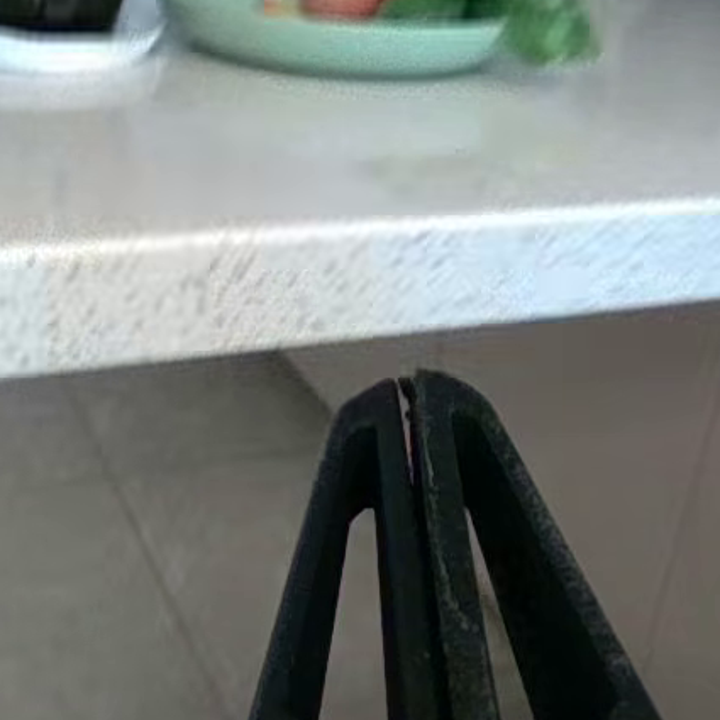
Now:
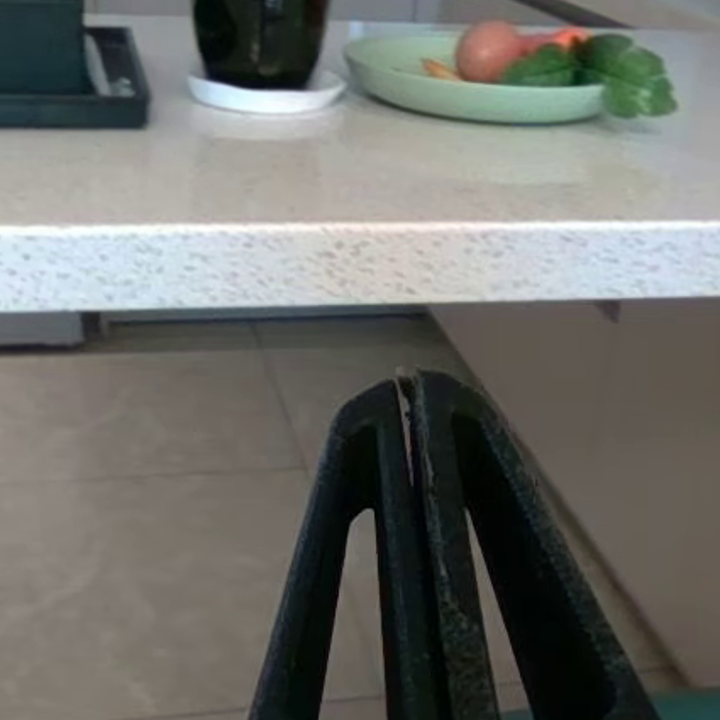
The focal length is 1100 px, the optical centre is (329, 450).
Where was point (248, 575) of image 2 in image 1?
[61, 610]
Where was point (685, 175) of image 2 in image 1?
[633, 137]
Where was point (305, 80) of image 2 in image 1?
[110, 24]
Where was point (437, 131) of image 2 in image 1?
[287, 90]
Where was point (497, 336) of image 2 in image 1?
hidden
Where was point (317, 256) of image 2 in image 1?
[180, 285]
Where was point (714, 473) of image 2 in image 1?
[572, 458]
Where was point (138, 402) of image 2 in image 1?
out of view
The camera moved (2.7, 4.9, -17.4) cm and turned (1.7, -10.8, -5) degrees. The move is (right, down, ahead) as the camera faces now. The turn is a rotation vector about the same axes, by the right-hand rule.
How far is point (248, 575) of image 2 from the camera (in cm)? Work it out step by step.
Same point in image 1: (61, 610)
Lens distortion: small
Corrected for the turn = (61, 610) rotated by (-1.7, 10.8, 5) degrees = (259, 624)
Disparity in y = 624 − 575 = 49 px
Pixels from centre = 624 − 450 = 174 px
Depth = (focal length × move down − pixels from centre × move ahead) ÷ disparity = (1100 × 4.9 − 174 × (-17.4)) ÷ 49 = (5390 − (-3027.6)) ÷ 49 = 8417.6 ÷ 49 = 171.8 cm
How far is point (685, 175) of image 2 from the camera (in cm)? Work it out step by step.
Same point in image 1: (633, 137)
Lens distortion: small
Corrected for the turn = (633, 137) rotated by (-1.7, 10.8, 5) degrees = (895, 188)
Disparity in x = 895 − 685 = 210 px
Pixels from centre = 895 − 329 = 566 px
Depth = (focal length × move right − pixels from centre × move ahead) ÷ disparity = (1100 × 2.7 − 566 × (-17.4)) ÷ 210 = (2970 − (-9848.4)) ÷ 210 = 12818.4 ÷ 210 = 61.0 cm
